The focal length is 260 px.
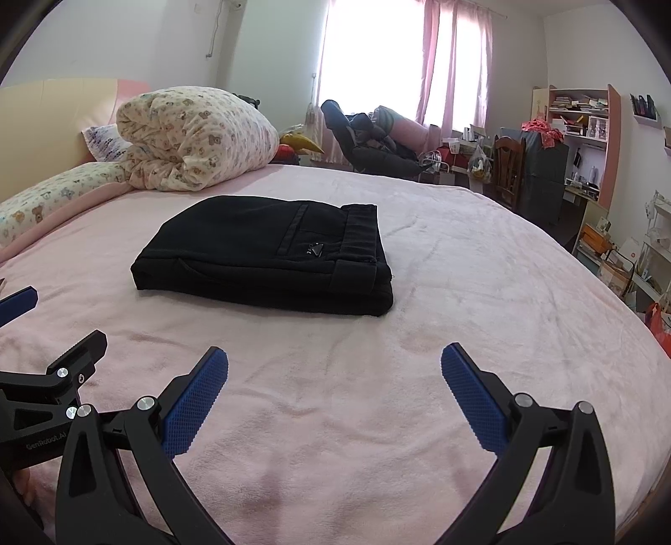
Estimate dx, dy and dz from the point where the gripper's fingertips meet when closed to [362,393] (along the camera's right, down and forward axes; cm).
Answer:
(1.9, 5.4, 4.9)

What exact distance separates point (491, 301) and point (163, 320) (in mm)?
400

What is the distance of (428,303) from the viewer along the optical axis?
0.296 meters

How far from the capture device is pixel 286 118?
213.3 cm

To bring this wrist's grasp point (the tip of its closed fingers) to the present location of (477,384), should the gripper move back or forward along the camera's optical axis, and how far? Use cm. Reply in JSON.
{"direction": "back", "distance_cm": 5.5}

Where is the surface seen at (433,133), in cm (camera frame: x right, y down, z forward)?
(93.5, -132.6, 209.2)

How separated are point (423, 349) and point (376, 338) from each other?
46 mm

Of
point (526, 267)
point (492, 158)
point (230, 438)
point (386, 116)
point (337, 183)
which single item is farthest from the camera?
point (492, 158)

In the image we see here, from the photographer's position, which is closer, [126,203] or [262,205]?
[262,205]

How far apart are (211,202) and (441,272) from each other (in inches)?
14.93

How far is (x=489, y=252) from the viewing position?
1.590ft

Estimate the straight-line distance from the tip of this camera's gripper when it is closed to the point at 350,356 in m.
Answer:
0.092

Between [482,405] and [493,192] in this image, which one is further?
[493,192]

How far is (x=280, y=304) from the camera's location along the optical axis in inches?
10.16

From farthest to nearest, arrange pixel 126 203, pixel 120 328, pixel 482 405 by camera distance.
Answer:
pixel 126 203 → pixel 120 328 → pixel 482 405

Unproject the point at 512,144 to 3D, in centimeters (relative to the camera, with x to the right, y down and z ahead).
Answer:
(127.7, -92.6, 138.1)

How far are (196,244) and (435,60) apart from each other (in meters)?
2.712

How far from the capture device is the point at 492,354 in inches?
8.65

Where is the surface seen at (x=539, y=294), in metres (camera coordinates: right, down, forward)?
(0.349, 0.037, 0.341)

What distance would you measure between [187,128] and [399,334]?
2.550ft

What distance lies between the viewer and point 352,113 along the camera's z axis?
1.550 metres

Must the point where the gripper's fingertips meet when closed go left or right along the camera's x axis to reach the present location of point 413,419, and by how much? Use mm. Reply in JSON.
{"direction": "right", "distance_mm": 54}

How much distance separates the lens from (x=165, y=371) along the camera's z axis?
161 millimetres

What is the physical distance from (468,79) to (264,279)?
9.516 feet

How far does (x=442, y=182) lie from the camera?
6.387 ft

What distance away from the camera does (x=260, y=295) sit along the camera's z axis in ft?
0.830

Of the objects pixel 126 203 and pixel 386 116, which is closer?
pixel 126 203
